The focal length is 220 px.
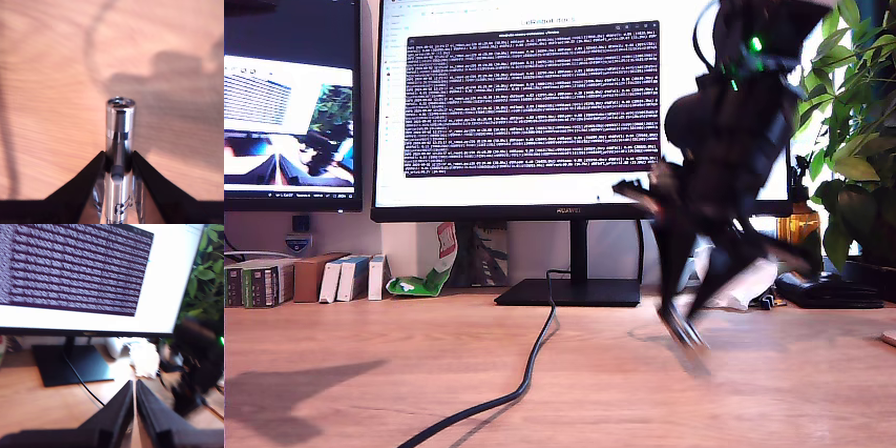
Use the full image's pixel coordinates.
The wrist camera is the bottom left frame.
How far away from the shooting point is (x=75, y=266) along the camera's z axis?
0.455m

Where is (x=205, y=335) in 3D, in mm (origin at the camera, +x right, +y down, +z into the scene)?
(179, -1, 405)

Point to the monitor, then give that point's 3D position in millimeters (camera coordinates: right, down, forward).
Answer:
(171, 278), at (159, -154, 576)

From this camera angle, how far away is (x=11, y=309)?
1.446 feet

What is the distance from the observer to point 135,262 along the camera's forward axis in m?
0.510

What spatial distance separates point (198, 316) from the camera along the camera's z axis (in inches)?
26.83

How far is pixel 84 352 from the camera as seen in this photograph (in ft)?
2.193

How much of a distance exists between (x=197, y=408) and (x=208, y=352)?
0.111 metres

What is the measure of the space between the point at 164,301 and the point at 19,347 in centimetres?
41.2

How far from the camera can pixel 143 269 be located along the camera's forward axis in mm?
528

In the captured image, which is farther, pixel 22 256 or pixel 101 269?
pixel 101 269

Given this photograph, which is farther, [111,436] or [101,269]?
[101,269]

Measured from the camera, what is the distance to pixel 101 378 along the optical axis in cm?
56.5

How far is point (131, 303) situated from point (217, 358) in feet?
0.808

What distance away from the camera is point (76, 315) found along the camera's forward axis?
1.632 ft

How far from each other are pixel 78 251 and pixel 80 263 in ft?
0.074

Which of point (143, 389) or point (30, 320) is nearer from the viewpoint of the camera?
point (143, 389)

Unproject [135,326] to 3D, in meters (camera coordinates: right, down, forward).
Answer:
(0.062, -0.026, 0.577)
